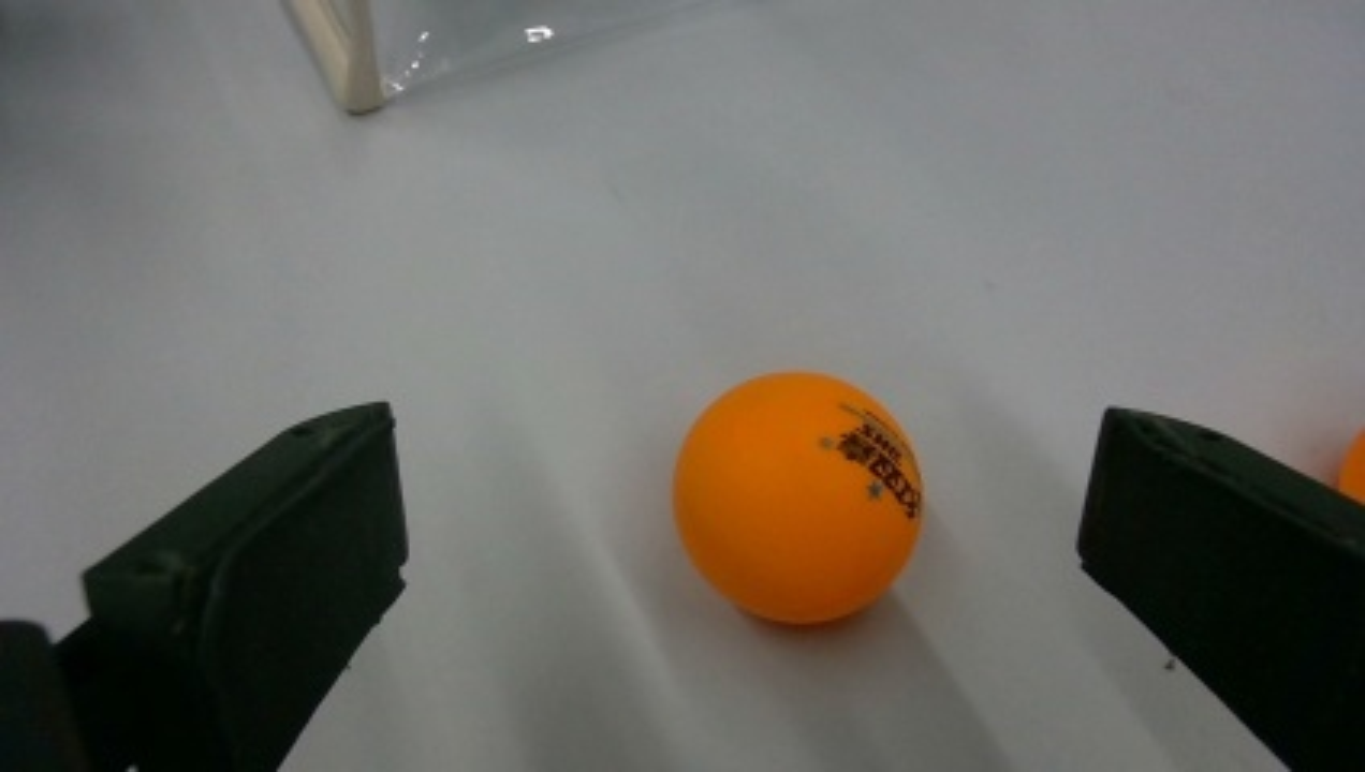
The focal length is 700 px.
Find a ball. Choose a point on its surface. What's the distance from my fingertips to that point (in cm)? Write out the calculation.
Where the fingertips would meet: at (736, 426), depth: about 11.2 cm
Ball: at (803, 496), depth: about 9.7 cm
Forward = object depth - fingertip depth = 9.7 - 11.2 = -1.5 cm
Right of the fingertips: about 0.8 cm
Down from the fingertips: about 0.9 cm
Total distance = sqrt(forward^2 + right^2 + down^2) = sqrt((-1.5)^2 + 0.8^2 + 0.9^2) = 1.9 cm
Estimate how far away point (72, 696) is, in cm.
5.2
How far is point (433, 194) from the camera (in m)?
0.173
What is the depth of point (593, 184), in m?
0.175
